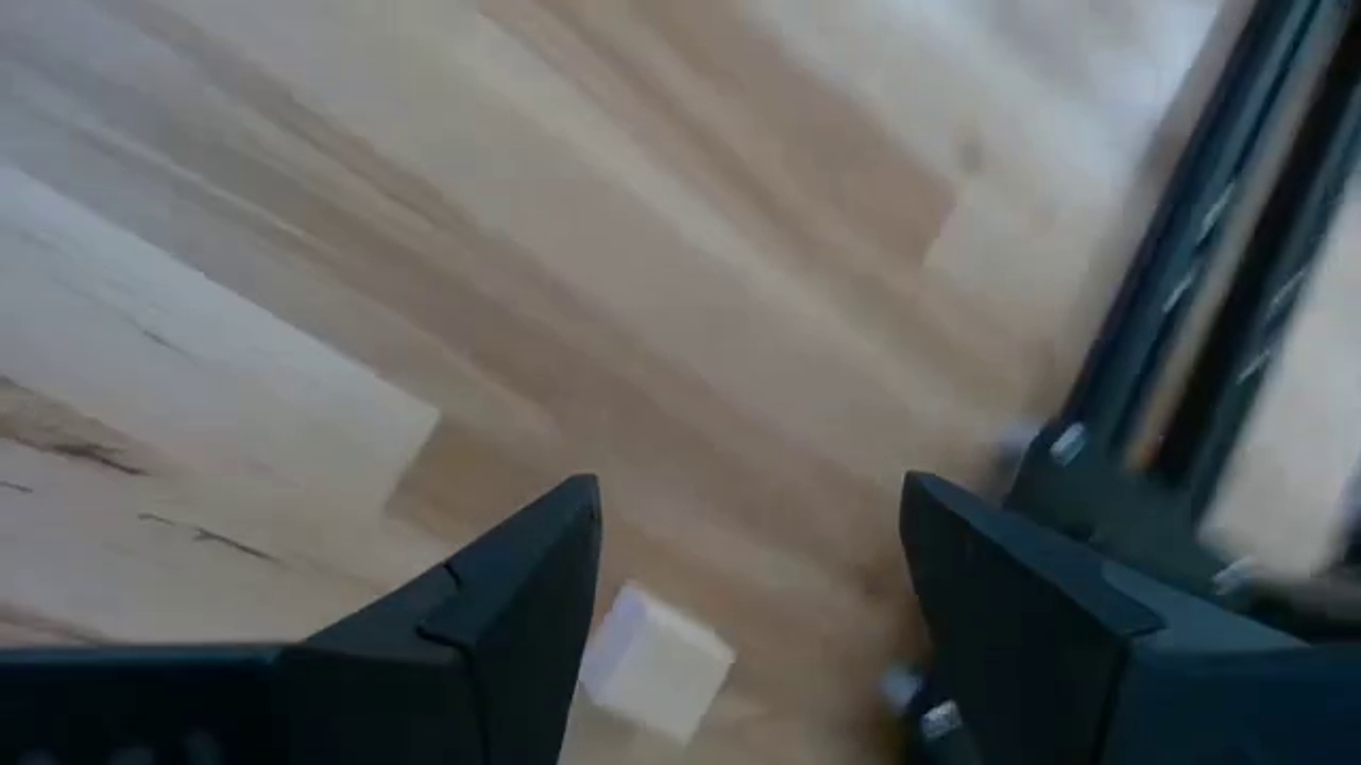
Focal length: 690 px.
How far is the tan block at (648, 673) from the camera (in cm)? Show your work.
Physical size ~ 4.1 cm
Edges: (622, 720), (683, 613)
Apparent size = sqrt((683 - 622)**2 + (720 - 613)**2) = 123 px
Depth = focal length * physical size / apparent size = 690 * 4.1 / 123 = 23.0 cm
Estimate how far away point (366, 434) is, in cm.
20.3
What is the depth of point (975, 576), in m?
0.083
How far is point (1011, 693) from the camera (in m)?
0.076
